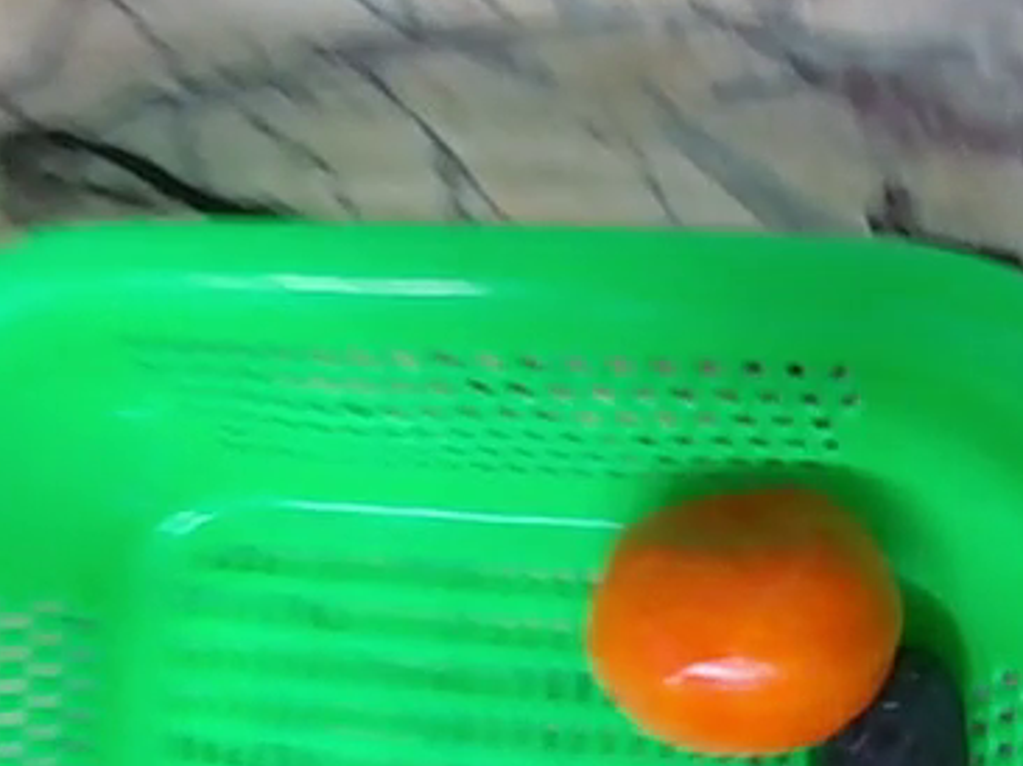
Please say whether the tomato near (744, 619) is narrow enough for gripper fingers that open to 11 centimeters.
Yes.
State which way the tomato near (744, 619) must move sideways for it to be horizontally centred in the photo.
Left.
